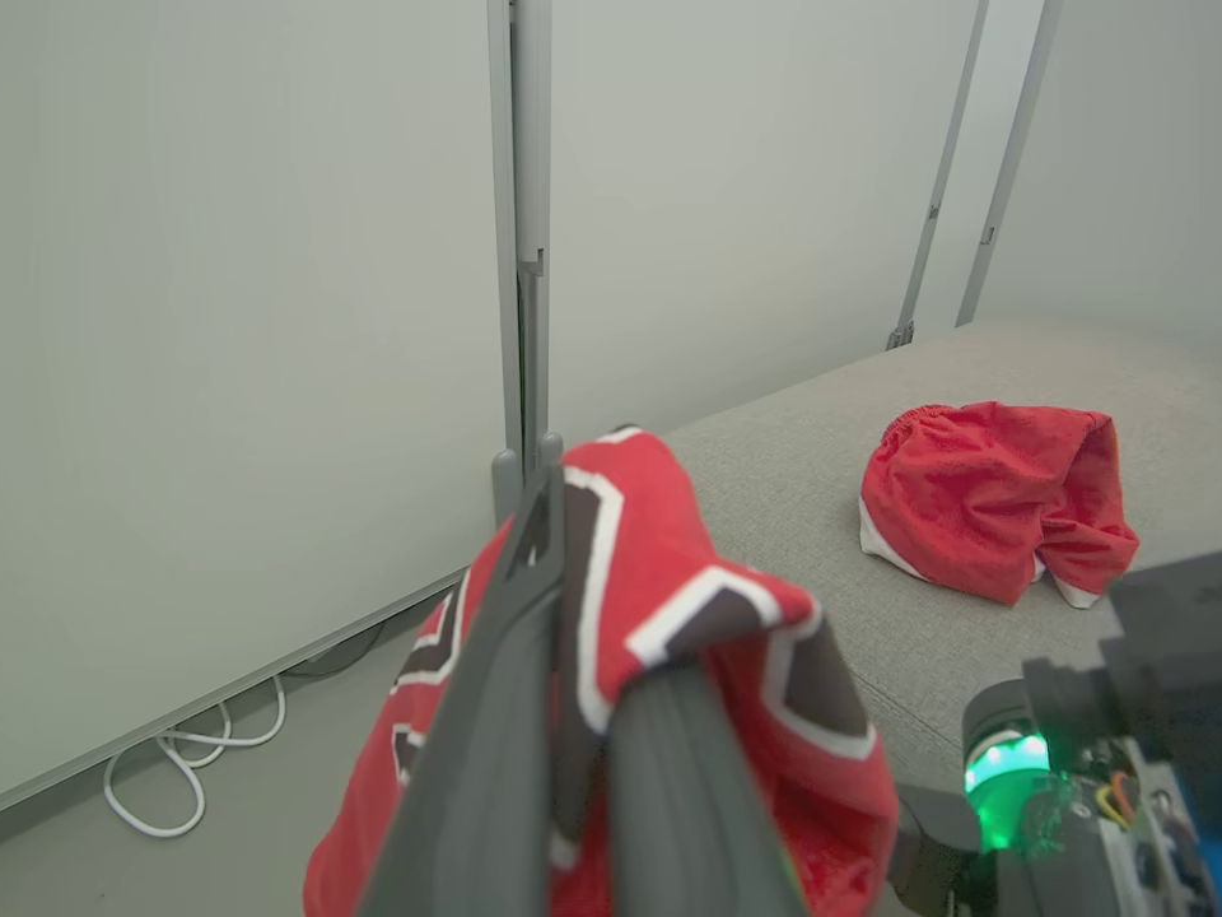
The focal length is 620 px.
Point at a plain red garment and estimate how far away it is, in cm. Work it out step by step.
Pixel: (988, 490)
Opposite edges: (992, 600), (1010, 407)
Size in pixels = √((1010 - 992)² + (600 - 407)²) = 194 px
Real size ≈ 13.3 cm
Distance = focal length × real size / size in pixels = 620 × 13.3 / 194 = 42.5 cm
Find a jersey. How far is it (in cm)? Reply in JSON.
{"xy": [670, 613], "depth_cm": 6.6}
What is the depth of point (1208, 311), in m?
0.998
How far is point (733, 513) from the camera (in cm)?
52.5
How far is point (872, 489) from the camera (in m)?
0.460
